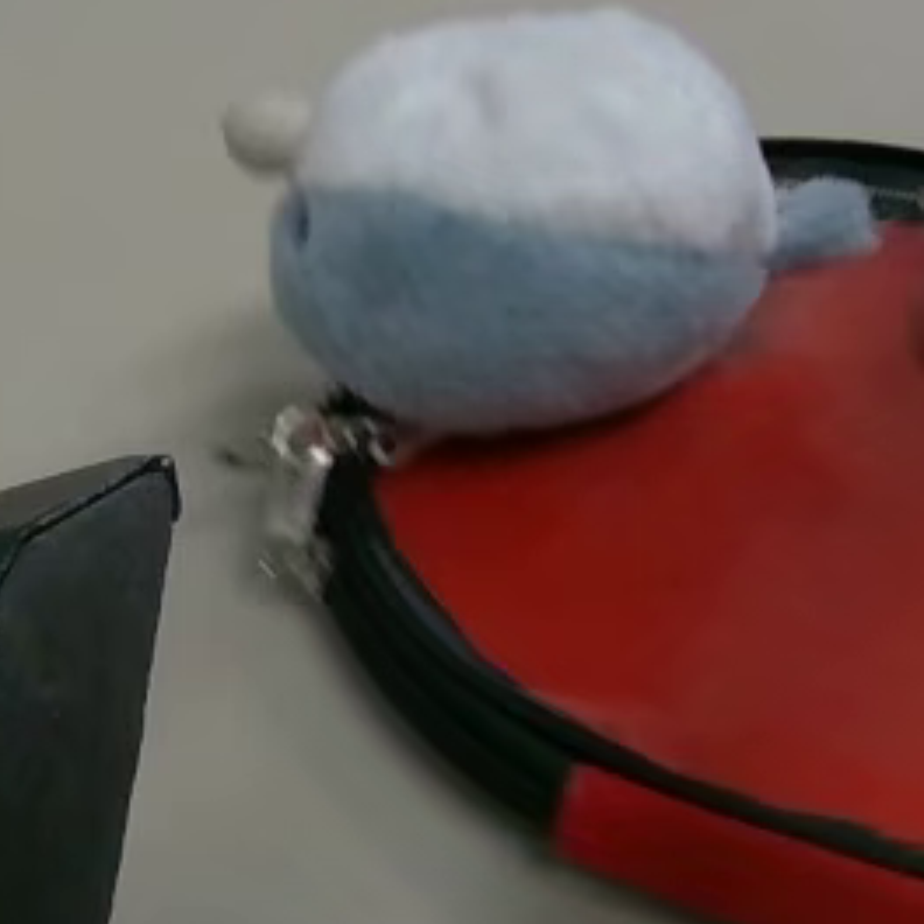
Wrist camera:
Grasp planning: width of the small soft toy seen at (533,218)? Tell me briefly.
Looks like 7.7 centimetres.
